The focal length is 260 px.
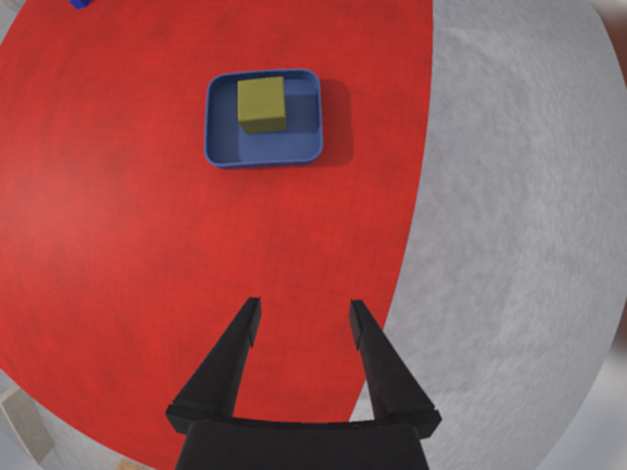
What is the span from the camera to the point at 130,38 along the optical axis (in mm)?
227

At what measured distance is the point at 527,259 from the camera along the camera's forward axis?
1.046m

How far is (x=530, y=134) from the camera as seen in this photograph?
0.984 metres

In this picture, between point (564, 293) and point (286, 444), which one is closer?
point (286, 444)

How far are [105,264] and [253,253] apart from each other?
8.32 inches

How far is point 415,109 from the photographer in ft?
0.911

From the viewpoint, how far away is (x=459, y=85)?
3.019 ft

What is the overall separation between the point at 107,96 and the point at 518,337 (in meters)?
1.930

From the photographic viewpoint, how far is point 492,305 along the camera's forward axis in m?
1.042

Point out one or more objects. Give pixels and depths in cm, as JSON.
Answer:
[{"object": "cube", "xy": [262, 105], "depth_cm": 21.6}, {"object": "tray", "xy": [264, 144], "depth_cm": 26.3}]

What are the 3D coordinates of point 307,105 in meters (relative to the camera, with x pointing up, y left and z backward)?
(0.147, 0.007, -0.263)

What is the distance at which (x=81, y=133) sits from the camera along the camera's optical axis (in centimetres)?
23.5

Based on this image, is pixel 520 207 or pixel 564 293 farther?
pixel 564 293

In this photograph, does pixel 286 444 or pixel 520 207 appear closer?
pixel 286 444

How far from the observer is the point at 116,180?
0.821 ft

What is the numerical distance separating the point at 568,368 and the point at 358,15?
9.725ft

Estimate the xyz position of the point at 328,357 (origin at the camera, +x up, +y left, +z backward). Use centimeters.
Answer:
(-15.6, -1.9, -29.7)

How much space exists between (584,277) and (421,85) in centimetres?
221.8
